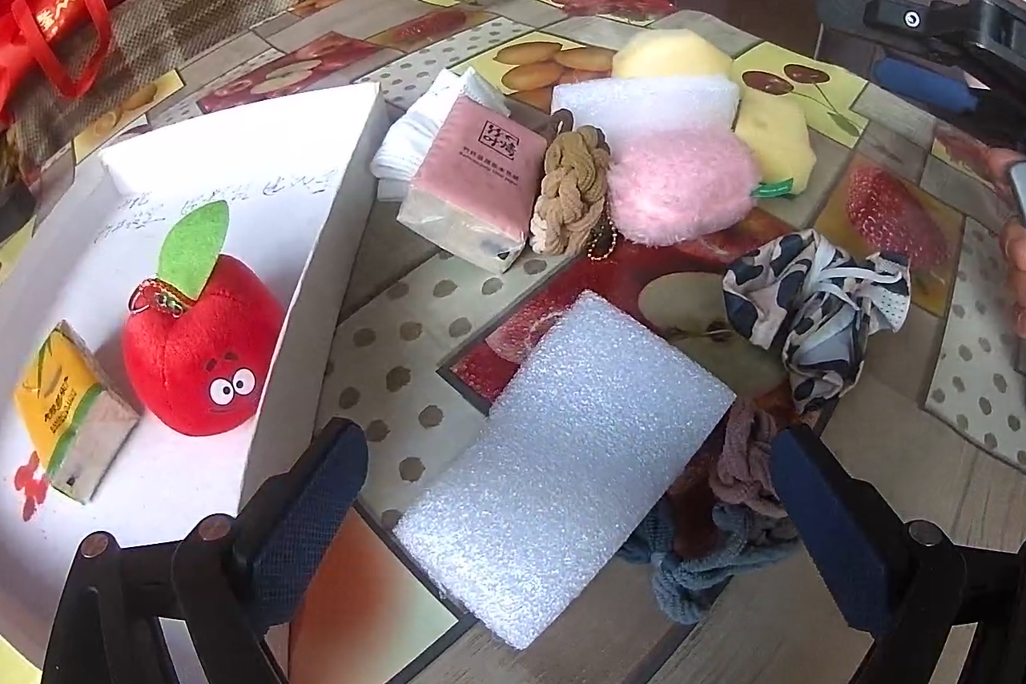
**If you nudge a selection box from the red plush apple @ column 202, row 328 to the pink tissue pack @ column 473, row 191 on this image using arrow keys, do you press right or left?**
right

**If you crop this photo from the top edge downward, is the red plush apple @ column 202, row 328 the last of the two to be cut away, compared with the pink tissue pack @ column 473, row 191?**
yes

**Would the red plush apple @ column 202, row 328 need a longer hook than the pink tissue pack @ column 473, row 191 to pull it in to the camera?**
no

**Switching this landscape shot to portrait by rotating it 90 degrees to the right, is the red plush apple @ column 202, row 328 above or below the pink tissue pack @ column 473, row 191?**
above

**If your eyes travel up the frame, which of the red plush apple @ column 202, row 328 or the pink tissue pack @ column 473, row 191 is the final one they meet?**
the pink tissue pack

